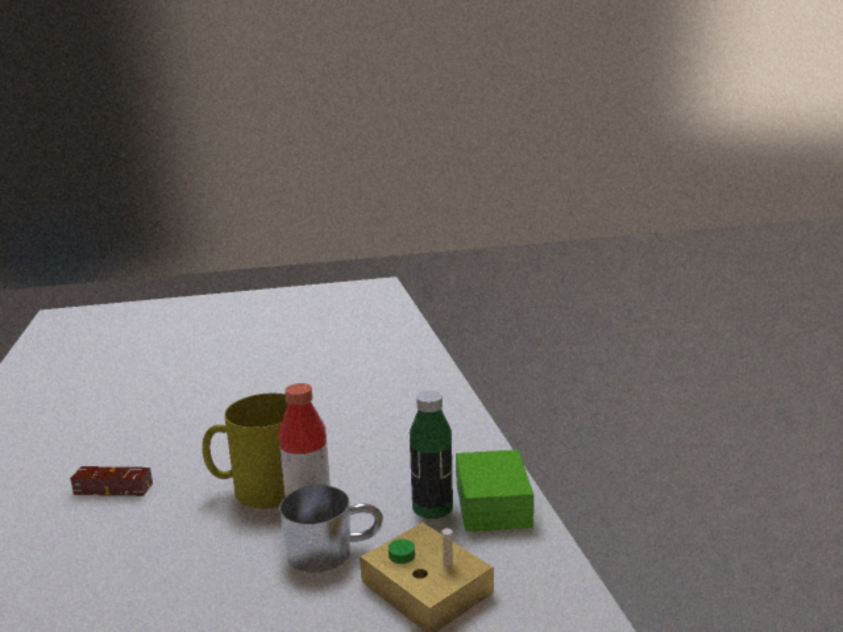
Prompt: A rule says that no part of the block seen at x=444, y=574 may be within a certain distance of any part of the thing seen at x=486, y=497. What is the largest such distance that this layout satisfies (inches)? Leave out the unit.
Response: 2

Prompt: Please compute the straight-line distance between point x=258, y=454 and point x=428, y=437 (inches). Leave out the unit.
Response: 8

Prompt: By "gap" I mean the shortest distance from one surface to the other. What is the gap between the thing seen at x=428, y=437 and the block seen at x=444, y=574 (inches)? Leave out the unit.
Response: 2

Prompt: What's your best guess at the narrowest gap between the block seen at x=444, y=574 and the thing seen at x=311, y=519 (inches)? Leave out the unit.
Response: 1

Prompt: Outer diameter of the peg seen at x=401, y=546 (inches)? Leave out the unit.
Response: 1

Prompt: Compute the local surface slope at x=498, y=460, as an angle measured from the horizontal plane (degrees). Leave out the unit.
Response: 0

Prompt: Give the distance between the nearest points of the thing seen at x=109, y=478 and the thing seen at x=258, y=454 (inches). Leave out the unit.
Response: 3

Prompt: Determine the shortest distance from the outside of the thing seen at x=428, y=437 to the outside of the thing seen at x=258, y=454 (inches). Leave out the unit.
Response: 5

